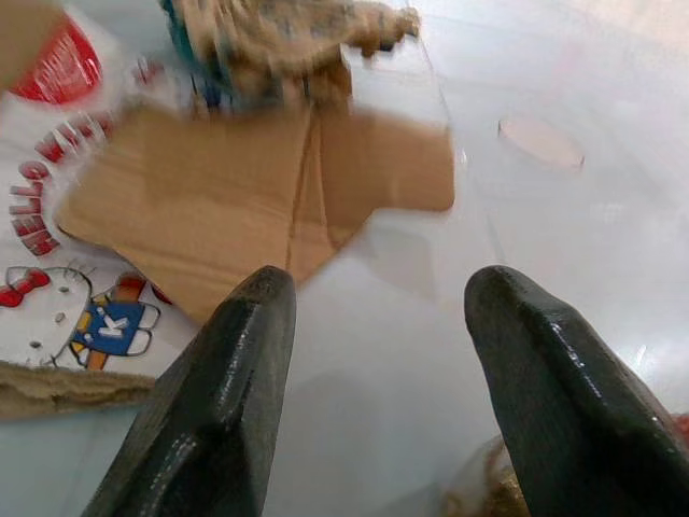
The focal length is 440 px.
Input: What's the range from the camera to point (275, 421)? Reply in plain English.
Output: Looks like 7.9 cm.
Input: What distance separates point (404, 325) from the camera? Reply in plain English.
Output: Maybe 12.3 cm.
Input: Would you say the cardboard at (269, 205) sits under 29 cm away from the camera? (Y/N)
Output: Y
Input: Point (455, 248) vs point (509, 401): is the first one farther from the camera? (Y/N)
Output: Y
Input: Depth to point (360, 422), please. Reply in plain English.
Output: Its depth is about 9.9 cm.
